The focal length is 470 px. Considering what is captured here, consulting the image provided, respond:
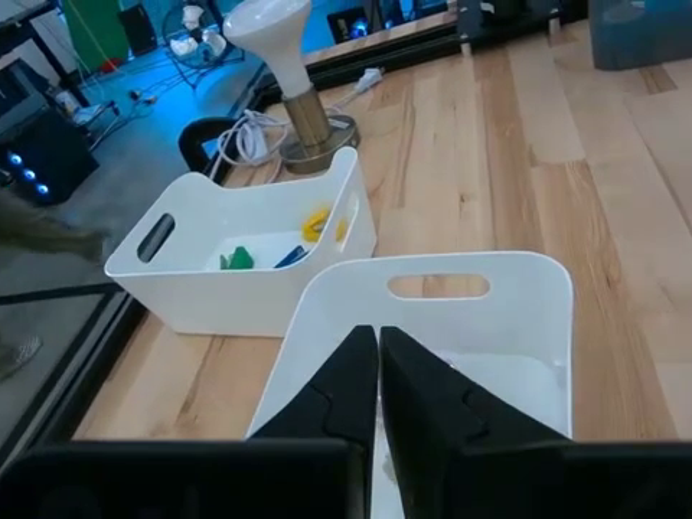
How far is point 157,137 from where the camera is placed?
11.099 feet

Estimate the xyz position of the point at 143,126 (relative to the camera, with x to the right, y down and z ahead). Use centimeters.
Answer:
(-162.1, -106.4, 369.0)

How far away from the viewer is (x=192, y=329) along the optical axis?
0.384m

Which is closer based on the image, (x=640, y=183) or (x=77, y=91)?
(x=640, y=183)

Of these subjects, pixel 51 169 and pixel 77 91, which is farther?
pixel 77 91

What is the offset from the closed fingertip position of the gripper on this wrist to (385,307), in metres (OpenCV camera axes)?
(0.017, 0.010, 0.182)

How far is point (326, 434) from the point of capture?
0.193ft

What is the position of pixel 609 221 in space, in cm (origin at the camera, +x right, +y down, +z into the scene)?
(18.8, -2.7, 33.6)

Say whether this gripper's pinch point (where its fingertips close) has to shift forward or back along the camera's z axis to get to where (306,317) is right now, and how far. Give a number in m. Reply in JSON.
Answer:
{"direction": "forward", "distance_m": 0.155}

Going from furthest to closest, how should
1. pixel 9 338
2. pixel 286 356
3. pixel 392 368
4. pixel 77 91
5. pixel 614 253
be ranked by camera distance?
pixel 77 91 > pixel 9 338 > pixel 614 253 > pixel 286 356 > pixel 392 368

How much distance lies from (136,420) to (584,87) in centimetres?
51.1

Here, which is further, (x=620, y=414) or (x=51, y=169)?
(x=51, y=169)

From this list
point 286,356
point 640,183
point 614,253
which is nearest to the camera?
point 286,356

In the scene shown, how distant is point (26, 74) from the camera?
3.327m

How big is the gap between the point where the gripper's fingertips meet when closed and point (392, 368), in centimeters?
2.2

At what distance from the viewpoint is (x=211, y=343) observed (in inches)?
14.92

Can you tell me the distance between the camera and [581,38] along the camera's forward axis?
551 mm

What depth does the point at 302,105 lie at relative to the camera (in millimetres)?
517

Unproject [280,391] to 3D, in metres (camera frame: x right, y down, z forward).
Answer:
(-0.032, 0.065, 0.228)

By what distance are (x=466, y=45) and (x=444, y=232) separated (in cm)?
35.4

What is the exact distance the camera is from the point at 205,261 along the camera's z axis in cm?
46.0

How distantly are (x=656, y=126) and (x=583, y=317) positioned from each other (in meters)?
0.215

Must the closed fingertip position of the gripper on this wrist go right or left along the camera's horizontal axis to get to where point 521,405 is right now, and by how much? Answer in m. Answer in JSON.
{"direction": "right", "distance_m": 0.089}

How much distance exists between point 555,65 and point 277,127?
1.133 ft

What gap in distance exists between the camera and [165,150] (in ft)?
10.398

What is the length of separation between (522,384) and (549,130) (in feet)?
0.899

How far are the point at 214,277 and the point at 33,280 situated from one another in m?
2.631
